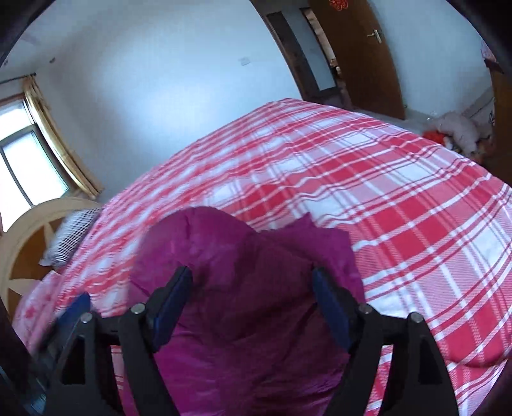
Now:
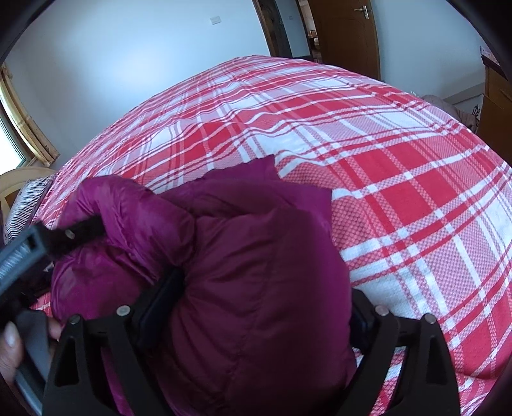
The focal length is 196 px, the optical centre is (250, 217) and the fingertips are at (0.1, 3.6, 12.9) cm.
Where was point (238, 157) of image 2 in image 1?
[292, 216]
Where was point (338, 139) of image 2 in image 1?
[362, 201]
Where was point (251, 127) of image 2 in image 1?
[300, 193]
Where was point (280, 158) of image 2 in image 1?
[323, 220]
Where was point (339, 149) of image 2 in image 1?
[363, 210]
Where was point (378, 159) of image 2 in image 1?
[390, 215]
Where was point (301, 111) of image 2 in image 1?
[336, 174]
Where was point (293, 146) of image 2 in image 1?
[331, 209]
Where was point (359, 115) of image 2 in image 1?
[379, 175]
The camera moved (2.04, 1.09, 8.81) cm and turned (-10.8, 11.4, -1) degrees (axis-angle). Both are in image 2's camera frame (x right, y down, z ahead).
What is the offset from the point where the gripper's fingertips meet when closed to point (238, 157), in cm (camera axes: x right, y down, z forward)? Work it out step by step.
Same point in image 1: (292, 216)
Lens distortion: too large to triangulate
Depth ≈ 20.1 cm
Right of the camera ≈ -1.3 cm
Down from the camera ≈ -6.4 cm
From the fingertips = (right, down, depth) - fingertips = (-1.3, -6.4, 20.1) - (0.1, 3.6, 12.9) = (-1.4, -10.0, 7.2) cm
Is that point where the fingertips would close? no
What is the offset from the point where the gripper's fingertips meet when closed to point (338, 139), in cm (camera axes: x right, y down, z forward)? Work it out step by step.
Same point in image 1: (362, 201)
Lens distortion: too large to triangulate
Depth ≈ 17.4 cm
Right of the camera ≈ 8.9 cm
Down from the camera ≈ -8.0 cm
From the fingertips = (right, down, depth) - fingertips = (8.9, -8.0, 17.4) - (0.1, 3.6, 12.9) = (8.8, -11.6, 4.5) cm
Is that point where the fingertips would close? no
